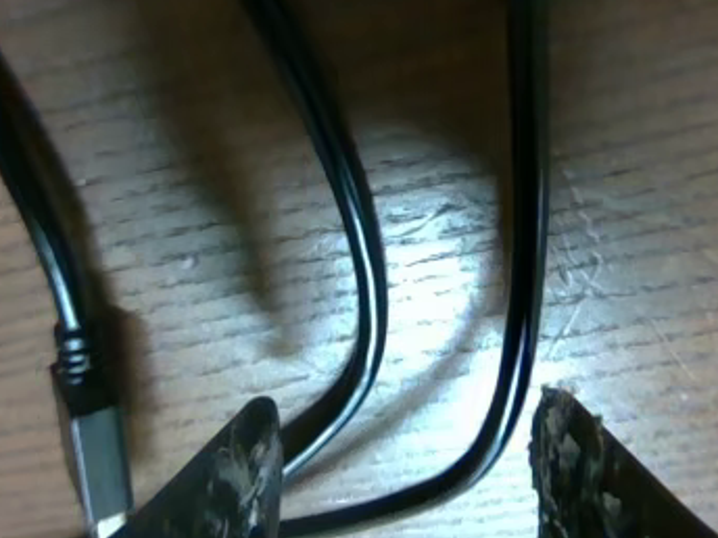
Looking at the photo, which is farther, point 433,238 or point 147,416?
point 147,416

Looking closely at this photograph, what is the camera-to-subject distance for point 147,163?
91 millimetres

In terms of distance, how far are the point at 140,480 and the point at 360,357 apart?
0.05 metres

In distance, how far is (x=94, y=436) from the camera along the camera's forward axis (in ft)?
0.37

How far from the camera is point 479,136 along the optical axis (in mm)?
87

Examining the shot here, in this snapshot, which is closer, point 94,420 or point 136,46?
point 136,46

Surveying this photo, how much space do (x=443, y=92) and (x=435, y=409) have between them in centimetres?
5.4

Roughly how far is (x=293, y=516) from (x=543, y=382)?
0.05 meters

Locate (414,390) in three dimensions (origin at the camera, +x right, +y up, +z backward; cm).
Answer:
(0.9, -2.0, -11.1)

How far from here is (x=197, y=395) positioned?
114 mm

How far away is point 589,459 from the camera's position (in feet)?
0.27

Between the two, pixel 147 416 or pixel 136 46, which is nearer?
pixel 136 46

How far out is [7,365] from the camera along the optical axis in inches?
4.41

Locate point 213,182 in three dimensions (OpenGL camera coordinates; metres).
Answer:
(-0.020, 0.012, -0.092)

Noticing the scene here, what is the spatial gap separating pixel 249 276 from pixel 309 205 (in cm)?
1.5

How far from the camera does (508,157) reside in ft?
0.29

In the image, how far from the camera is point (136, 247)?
0.10m

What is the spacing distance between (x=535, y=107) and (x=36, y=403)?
93mm

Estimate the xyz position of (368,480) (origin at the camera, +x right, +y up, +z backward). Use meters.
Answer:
(0.002, -0.037, -0.123)

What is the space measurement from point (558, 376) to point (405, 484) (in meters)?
0.04

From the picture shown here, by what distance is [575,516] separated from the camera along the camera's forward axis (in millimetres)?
88
